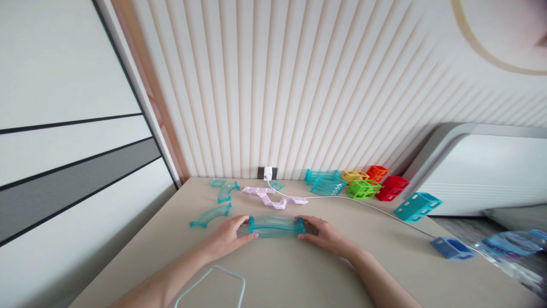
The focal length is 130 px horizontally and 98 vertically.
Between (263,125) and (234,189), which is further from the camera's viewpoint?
(234,189)

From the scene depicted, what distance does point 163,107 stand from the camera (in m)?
0.431

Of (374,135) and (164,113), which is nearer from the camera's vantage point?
(164,113)

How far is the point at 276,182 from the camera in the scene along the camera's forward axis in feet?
1.962

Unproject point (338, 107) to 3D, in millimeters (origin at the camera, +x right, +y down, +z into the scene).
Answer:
(230, -188, 440)

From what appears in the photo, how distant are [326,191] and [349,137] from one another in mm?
313

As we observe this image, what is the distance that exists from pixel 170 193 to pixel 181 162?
16.3 cm

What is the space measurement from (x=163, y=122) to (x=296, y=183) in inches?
25.31

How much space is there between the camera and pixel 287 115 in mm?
455

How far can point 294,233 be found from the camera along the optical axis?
36.8 centimetres

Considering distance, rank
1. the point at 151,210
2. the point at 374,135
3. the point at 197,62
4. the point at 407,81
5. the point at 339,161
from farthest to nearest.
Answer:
the point at 339,161, the point at 374,135, the point at 151,210, the point at 407,81, the point at 197,62

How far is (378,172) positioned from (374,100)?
397 millimetres

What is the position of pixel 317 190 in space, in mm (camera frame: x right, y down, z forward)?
(206, 230, 569)

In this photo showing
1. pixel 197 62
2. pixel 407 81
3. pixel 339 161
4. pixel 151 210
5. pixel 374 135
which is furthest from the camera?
pixel 339 161

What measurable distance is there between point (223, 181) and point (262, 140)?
29.6 centimetres

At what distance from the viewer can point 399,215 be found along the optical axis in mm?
482

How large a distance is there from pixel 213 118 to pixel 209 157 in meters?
0.223

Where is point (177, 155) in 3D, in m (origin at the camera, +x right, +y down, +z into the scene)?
(-0.389, 0.031, 0.558)

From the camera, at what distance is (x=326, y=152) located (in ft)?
1.827

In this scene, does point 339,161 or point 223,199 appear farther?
point 339,161

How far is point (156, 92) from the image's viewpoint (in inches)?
15.79

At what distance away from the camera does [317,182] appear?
0.566 meters

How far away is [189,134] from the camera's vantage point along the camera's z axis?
0.495m
